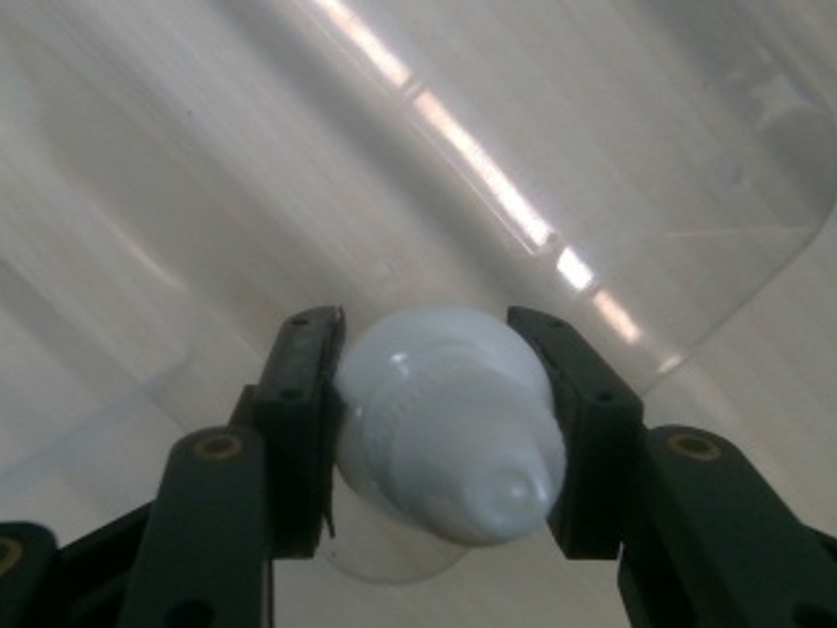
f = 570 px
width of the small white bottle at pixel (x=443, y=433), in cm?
About 3.1 centimeters
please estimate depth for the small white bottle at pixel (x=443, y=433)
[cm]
About 6.8 centimeters
